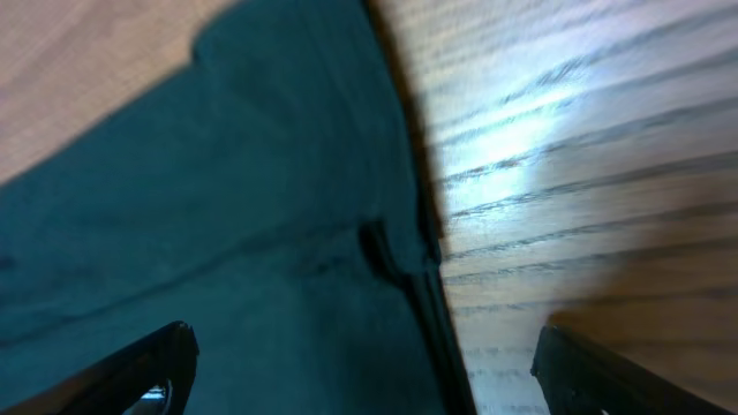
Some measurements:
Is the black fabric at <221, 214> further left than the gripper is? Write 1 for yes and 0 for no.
1
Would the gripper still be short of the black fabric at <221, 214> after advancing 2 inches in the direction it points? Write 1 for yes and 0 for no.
1
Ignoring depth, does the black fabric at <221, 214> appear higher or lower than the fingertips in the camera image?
higher
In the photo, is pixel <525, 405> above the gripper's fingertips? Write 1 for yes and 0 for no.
0
